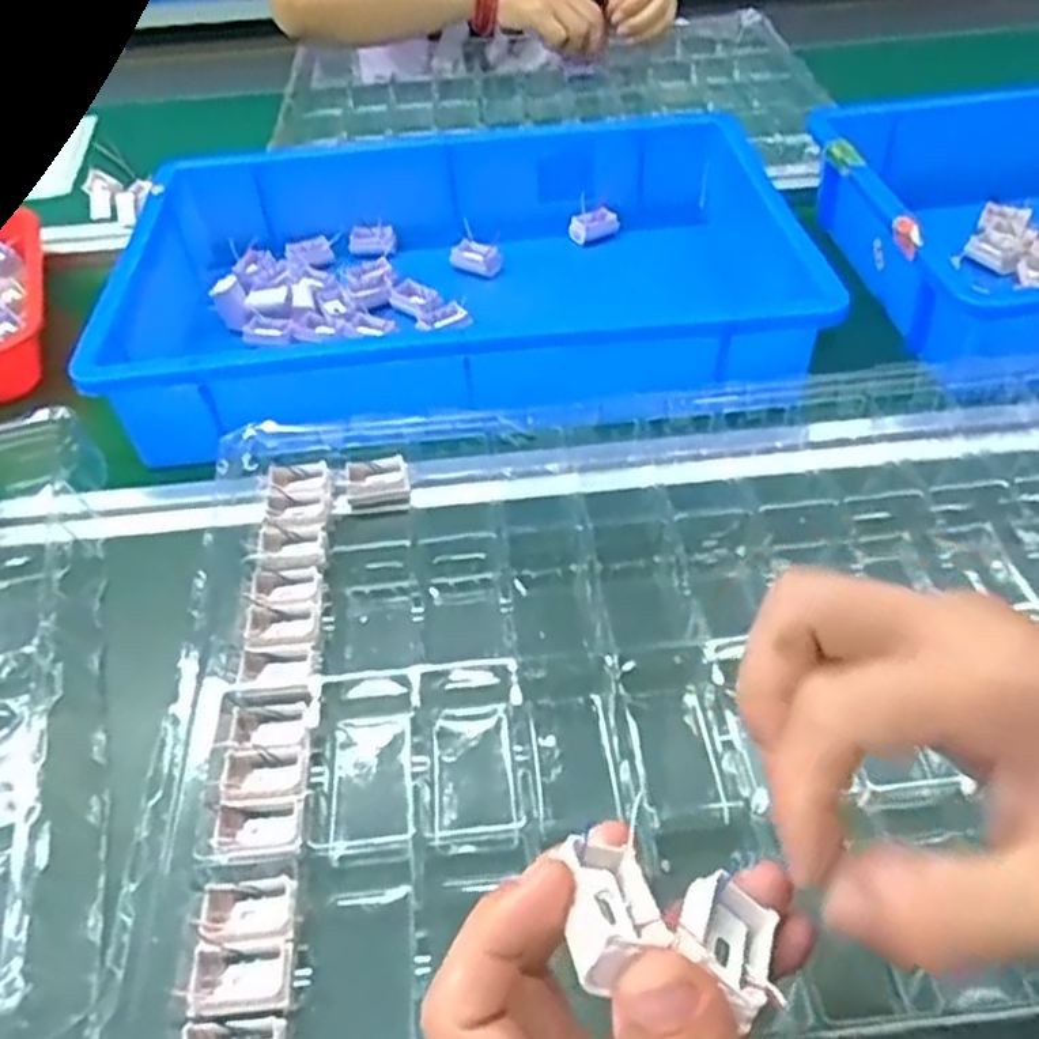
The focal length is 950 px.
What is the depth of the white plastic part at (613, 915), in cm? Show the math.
Endpoints: (568, 837), (628, 965)
Physical span: about 3.3 cm
Span in the image = sqrt((628 - 568)^2 + (965 - 837)^2) = 141 px
Distance = focal length * physical span / span in the image = 950 * 3.3 / 141 = 22.2 cm
